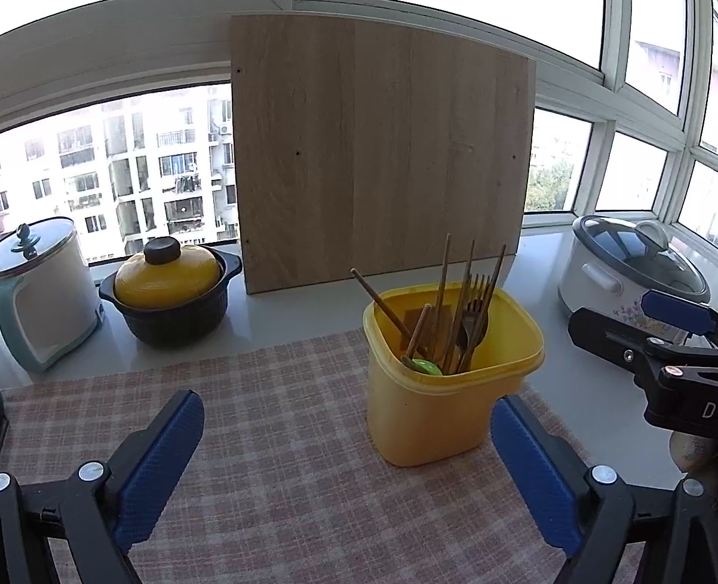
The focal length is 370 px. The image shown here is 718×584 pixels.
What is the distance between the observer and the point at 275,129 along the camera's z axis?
45.7cm

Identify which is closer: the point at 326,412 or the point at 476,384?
the point at 476,384

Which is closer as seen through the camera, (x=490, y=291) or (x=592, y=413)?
(x=490, y=291)

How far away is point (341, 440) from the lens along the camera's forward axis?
34.9 cm

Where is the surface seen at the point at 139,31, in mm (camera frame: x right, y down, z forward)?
(-293, -355, 339)

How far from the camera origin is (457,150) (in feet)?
1.902

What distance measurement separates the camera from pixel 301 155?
19.25 inches

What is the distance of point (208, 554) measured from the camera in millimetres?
231

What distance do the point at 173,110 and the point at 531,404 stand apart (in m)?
0.658

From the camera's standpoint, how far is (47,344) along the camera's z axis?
348 mm

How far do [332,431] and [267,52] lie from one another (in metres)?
0.473

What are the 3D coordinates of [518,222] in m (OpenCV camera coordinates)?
(0.331, -0.143, 0.707)

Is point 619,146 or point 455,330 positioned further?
point 619,146

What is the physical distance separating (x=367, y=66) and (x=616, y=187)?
108.3cm

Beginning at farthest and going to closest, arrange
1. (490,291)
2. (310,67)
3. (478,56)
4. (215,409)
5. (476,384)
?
(478,56), (310,67), (215,409), (490,291), (476,384)

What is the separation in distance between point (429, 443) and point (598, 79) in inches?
40.58

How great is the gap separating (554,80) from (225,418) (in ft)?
2.834

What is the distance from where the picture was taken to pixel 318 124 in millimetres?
477

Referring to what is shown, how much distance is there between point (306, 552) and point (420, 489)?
0.394 feet

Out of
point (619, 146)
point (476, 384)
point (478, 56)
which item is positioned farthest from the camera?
point (619, 146)

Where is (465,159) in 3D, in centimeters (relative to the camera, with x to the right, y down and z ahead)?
(18.7, -23.0, 59.3)

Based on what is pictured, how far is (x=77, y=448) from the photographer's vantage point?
282 millimetres

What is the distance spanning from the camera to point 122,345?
424 millimetres
